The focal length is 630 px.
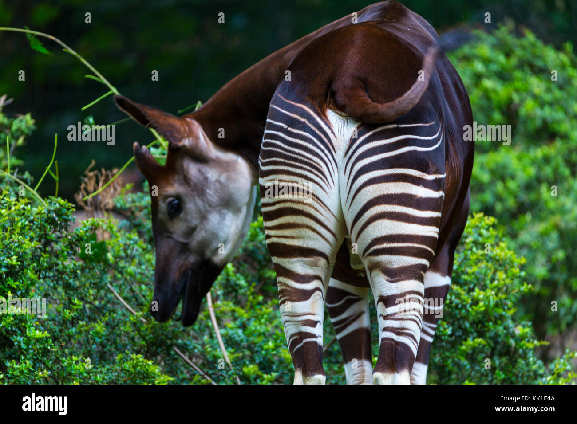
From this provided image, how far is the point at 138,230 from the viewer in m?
4.88

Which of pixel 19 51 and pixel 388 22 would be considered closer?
pixel 388 22

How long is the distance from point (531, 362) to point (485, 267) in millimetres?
691

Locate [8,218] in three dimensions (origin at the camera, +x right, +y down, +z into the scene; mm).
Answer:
(-1544, 36, 3451)

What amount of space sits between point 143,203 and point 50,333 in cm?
132

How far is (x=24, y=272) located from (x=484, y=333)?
9.18 ft

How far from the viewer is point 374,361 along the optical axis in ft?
13.6

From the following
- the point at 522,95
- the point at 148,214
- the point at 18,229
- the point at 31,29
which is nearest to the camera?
the point at 18,229

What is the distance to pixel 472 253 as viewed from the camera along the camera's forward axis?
4145 mm

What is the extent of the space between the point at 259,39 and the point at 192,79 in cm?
103

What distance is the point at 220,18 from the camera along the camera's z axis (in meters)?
4.73

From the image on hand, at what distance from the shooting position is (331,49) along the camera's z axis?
243 cm

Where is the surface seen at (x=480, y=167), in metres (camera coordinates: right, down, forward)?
(1.84, -0.42, 6.01)

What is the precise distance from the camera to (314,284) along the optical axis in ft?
7.32

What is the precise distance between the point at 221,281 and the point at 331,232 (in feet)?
8.01

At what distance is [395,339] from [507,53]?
533 centimetres

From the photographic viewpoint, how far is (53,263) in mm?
3635

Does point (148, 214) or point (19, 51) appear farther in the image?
point (19, 51)

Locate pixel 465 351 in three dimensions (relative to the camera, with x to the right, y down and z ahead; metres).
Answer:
(1.09, 0.86, 3.85)

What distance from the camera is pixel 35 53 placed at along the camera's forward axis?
7.80m

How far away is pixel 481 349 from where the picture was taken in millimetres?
3992

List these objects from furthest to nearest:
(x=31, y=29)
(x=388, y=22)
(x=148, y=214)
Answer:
(x=31, y=29), (x=148, y=214), (x=388, y=22)

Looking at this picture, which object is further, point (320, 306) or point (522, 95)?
point (522, 95)
